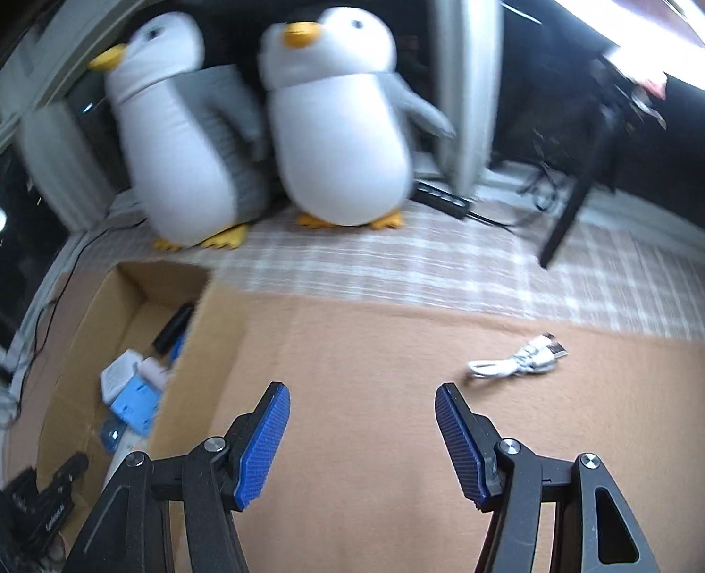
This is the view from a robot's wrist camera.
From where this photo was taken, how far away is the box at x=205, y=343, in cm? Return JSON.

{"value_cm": 17}

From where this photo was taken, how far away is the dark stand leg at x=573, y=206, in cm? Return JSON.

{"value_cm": 19}

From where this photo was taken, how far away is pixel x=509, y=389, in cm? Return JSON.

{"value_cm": 17}

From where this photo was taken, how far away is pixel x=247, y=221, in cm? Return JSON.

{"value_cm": 30}

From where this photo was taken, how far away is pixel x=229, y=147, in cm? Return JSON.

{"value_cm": 24}

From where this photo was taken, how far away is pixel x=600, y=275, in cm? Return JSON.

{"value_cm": 21}

